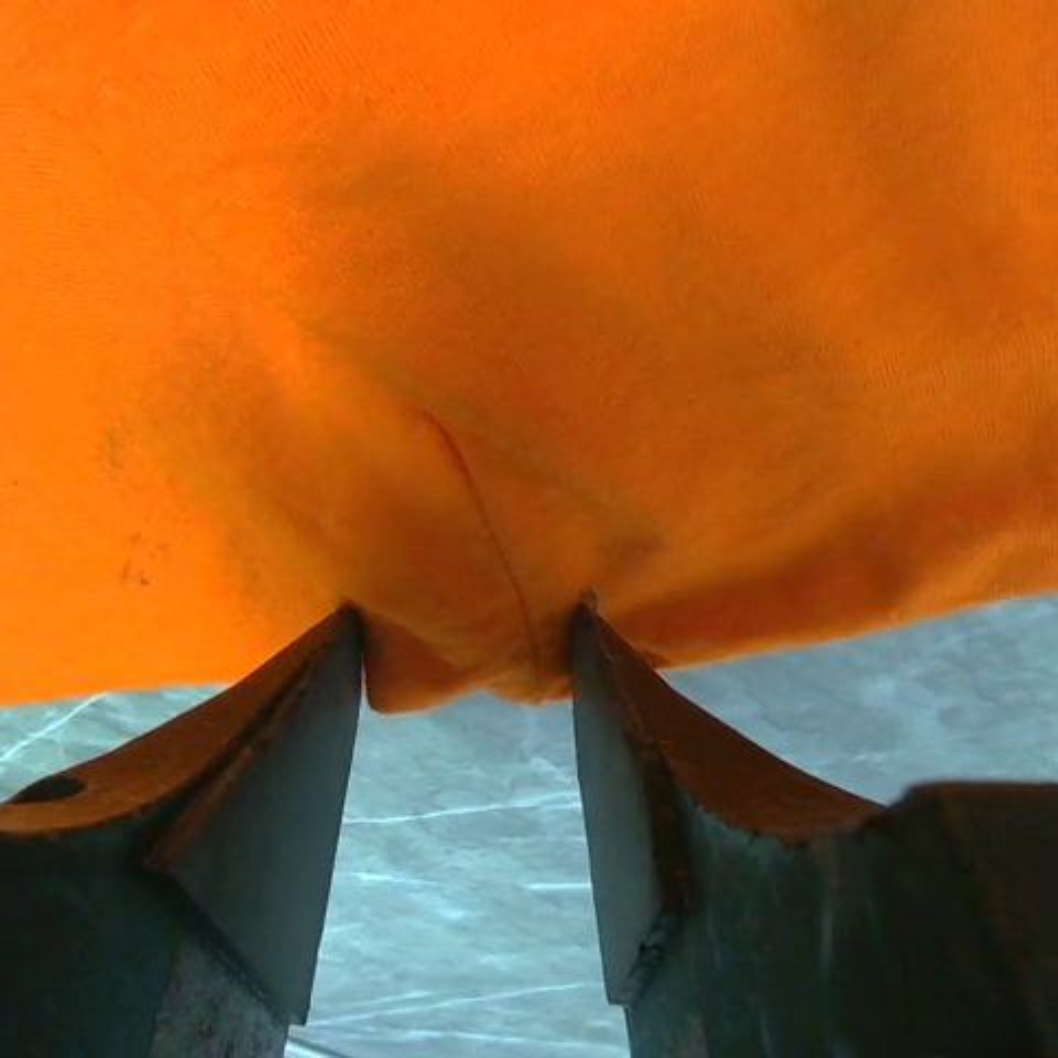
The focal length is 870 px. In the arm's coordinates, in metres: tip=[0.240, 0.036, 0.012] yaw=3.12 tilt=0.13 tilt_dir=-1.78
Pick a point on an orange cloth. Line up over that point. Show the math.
Orange cloth: at (203, 320)
Going straight down, the gripper lands at: (462, 632)
Gap right in the picture ≈ -0.032 m
Gap up in the picture ≈ 0.057 m
Picture right, in the arm's axes = (cos(yaw), sin(yaw)) = (cos(3.12), sin(3.12)) = (-1.000, 0.022)
Picture up, in the arm's axes = (-sin(yaw), cos(yaw)) = (-0.022, -1.000)
Move = gap right × picture right + gap up × picture up = -0.032 × (-1.000, 0.022) + 0.057 × (-0.022, -1.000) = (0.031, -0.058) m
New position = tip + move = (0.240, 0.036) + (0.031, -0.058) = (0.271, -0.022) m
Distance to move = √(0.031² + (-0.058)²) = 0.066 m
Lined up already (within 0.02 m)? 0.066 ≥ 0.02, so no
